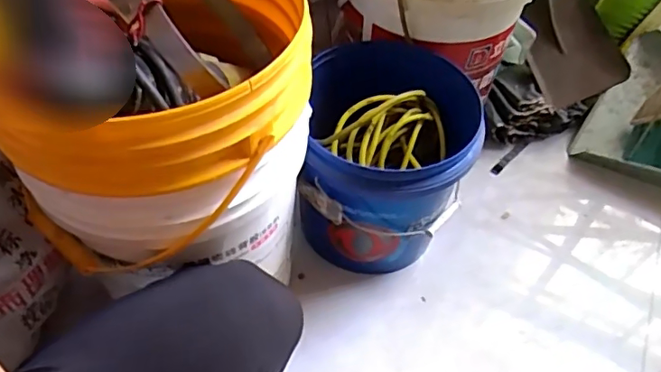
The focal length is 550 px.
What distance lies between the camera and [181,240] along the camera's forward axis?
52.6 cm

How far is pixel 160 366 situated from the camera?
44.1 cm

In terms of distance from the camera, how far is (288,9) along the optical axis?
2.011 ft

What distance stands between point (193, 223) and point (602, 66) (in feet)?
3.12

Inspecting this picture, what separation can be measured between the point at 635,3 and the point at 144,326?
115.8 centimetres

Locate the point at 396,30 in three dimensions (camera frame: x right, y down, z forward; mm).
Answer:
(98, -231, 811)

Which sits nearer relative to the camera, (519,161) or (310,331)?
(310,331)

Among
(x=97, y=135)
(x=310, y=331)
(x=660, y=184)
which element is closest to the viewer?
(x=97, y=135)

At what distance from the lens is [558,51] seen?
111.4 centimetres

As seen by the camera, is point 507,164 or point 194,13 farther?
point 507,164

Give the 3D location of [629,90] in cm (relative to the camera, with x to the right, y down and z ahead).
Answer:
(59.4, -18.9, 108.6)

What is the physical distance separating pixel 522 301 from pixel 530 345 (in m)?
0.07

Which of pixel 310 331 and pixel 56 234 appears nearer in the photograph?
pixel 56 234

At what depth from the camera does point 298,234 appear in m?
0.90

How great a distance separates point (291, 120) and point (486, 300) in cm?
50.2

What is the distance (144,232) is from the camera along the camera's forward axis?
0.51m

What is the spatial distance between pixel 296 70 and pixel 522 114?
69.3 centimetres

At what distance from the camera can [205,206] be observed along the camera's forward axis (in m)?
0.50

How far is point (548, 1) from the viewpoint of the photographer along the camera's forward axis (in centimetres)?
111.2

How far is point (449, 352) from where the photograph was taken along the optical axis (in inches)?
31.32

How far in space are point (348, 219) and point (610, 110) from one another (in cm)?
65.7

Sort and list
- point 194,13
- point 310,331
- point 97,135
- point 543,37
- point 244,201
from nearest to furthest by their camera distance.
1. point 97,135
2. point 244,201
3. point 194,13
4. point 310,331
5. point 543,37

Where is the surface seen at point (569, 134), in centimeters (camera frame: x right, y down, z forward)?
(47.4, -10.3, 108.7)
